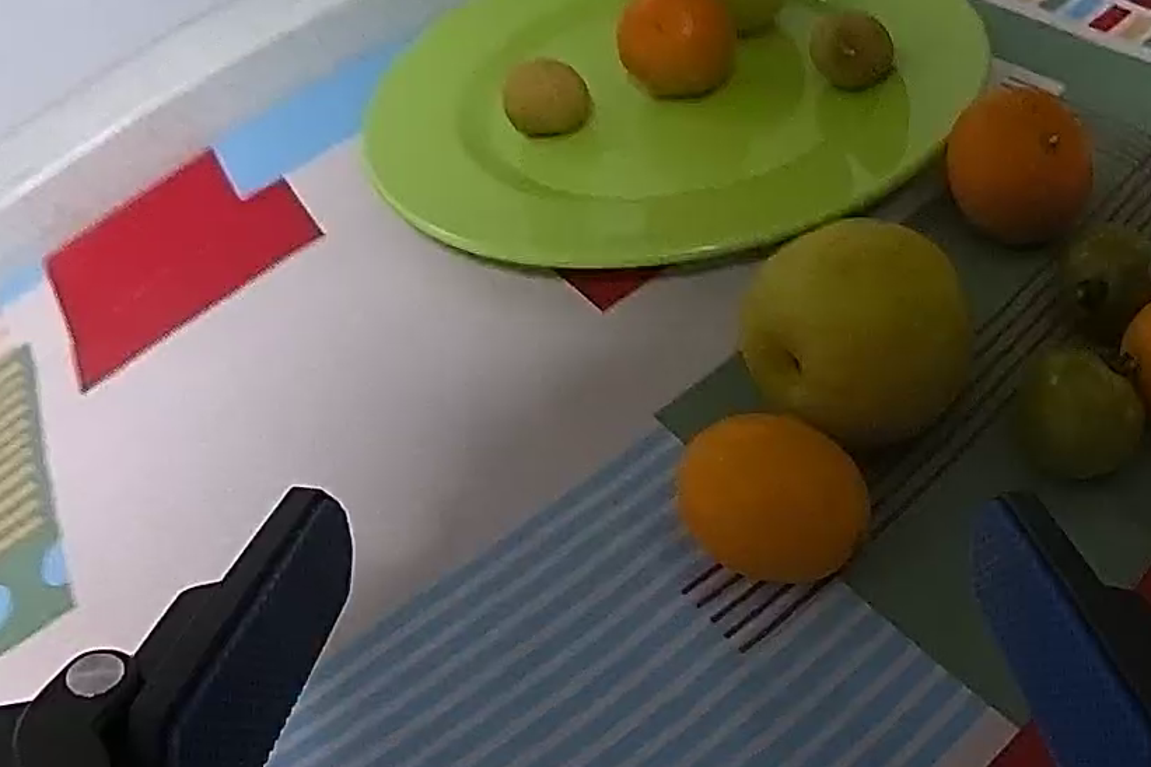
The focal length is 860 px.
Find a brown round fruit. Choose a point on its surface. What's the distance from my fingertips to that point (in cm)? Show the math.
Where the fingertips would meet: at (657, 487), depth ≈ 13.1 cm
Brown round fruit: at (548, 100), depth ≈ 28.2 cm
Ahead = object depth − fingertip depth = 28.2 − 13.1 = 15.1 cm
Right of the fingertips ≈ -3.7 cm
Down from the fingertips ≈ -8.9 cm
Total distance = √(ahead² + right² + down²) = √(15.1² + (-3.7)² + (-8.9)²) = 17.9 cm
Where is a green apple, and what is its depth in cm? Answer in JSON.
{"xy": [852, 321], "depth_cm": 16.2}
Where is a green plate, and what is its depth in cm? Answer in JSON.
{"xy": [766, 157], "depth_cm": 26.4}
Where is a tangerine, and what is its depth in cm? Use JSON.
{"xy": [1015, 164], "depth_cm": 20.3}
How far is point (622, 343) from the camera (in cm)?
22.5
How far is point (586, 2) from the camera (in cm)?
35.4
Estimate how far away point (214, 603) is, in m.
0.081
